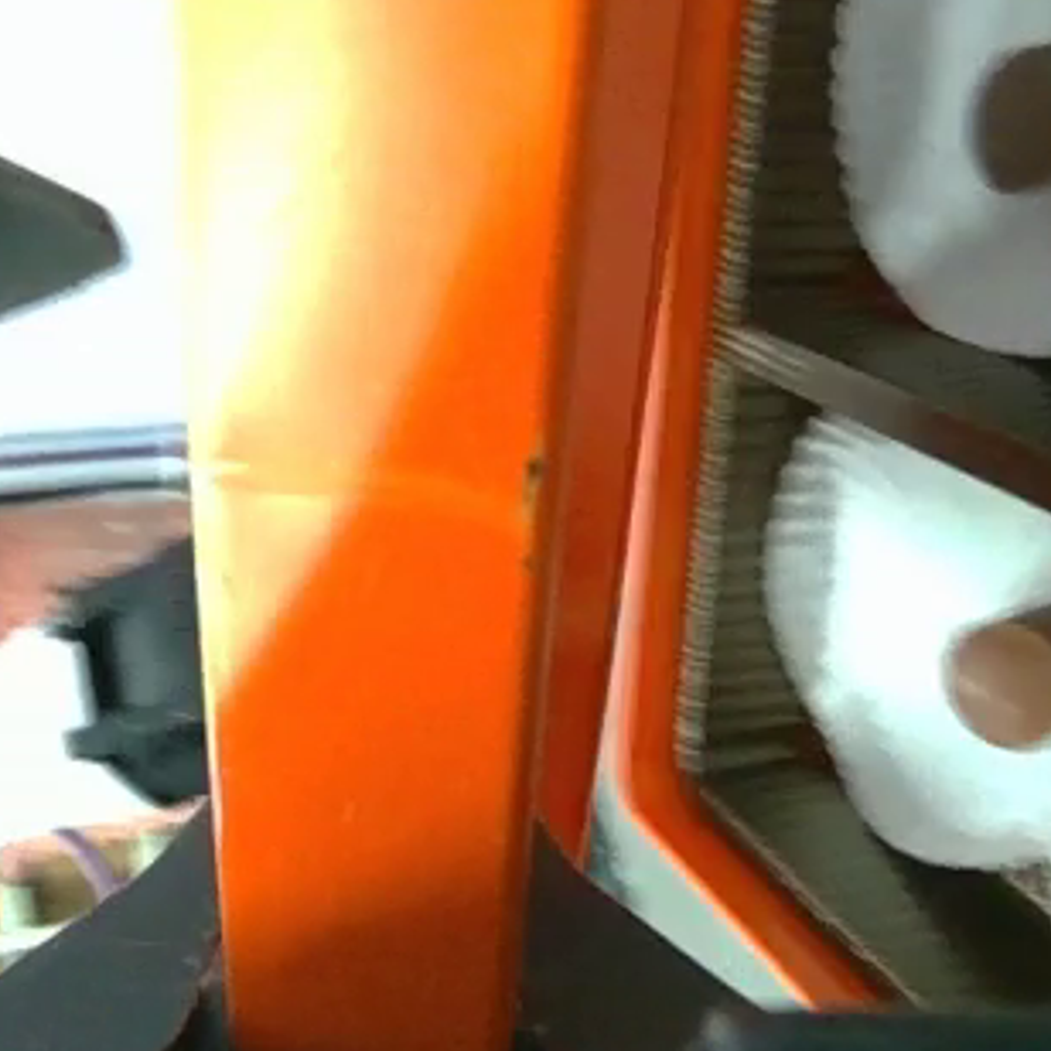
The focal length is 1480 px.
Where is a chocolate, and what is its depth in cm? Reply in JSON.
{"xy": [1049, 100], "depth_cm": 23.8}
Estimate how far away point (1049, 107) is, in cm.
23.8
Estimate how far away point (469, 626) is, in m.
0.060
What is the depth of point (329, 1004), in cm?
7.3
